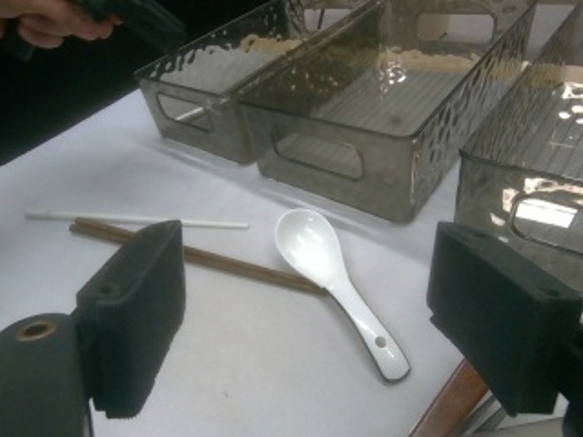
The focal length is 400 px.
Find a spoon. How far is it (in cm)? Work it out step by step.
Position in the image: (306, 241)
Opposite edges: (284, 214), (407, 360)
Apparent size = sqrt((407 - 284)^2 + (360 - 214)^2) = 191 px
Real size ≈ 12.8 cm
Depth = focal length * real size / apparent size = 400 * 12.8 / 191 = 26.8 cm
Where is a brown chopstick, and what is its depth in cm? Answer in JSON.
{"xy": [84, 226], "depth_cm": 36.2}
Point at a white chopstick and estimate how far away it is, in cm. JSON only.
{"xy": [42, 213], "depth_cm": 39.8}
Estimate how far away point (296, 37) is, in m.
0.576
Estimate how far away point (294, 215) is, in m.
0.292
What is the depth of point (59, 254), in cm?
34.9
